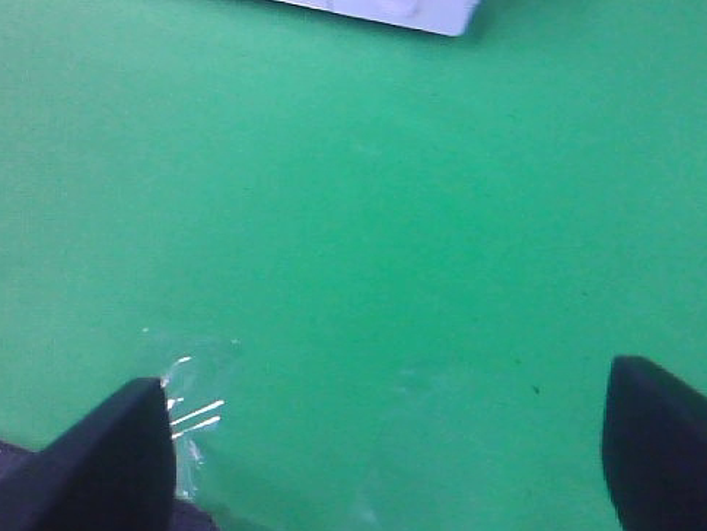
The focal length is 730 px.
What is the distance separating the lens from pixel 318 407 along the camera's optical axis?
1.267 ft

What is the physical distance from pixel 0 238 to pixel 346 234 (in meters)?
0.210

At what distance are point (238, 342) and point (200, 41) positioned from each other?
215mm

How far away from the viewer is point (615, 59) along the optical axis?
1.496 ft

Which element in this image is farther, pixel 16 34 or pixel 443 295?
pixel 16 34

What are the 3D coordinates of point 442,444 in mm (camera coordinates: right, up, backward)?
(45, -90, -371)

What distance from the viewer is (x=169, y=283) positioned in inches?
16.64

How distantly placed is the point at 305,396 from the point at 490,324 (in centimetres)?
10.6

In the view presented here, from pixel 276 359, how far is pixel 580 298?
16.9 centimetres

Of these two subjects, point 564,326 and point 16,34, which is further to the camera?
point 16,34

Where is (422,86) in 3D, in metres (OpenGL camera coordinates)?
(0.044, 0.114, -0.460)

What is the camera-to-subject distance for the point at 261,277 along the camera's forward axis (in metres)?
0.418

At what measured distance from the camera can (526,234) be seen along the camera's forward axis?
0.413m

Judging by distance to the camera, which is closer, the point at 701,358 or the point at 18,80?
the point at 701,358

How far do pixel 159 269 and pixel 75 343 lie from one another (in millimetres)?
60

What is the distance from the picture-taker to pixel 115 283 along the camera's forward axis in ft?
1.396

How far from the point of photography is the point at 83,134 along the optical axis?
1.548ft

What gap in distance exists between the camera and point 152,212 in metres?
0.441

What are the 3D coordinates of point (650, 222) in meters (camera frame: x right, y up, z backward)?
(0.168, 0.024, -0.410)

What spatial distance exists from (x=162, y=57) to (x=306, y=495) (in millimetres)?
299

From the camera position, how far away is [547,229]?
1.356 feet
